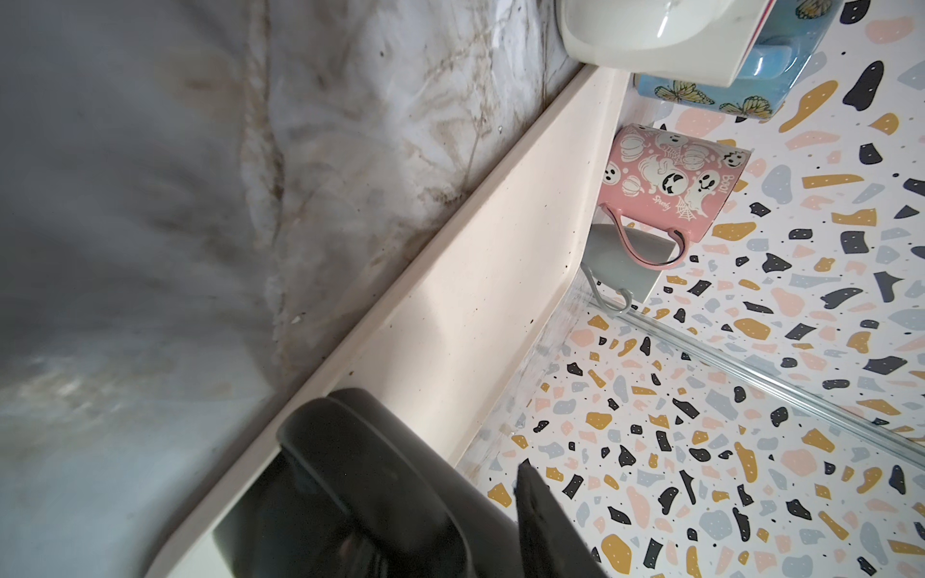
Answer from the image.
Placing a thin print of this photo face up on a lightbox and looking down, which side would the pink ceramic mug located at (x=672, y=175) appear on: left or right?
Right.
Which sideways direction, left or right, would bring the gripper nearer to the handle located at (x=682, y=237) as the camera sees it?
Right.
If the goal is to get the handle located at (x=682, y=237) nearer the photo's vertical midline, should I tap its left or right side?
Right.
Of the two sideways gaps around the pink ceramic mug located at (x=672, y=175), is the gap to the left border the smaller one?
No.
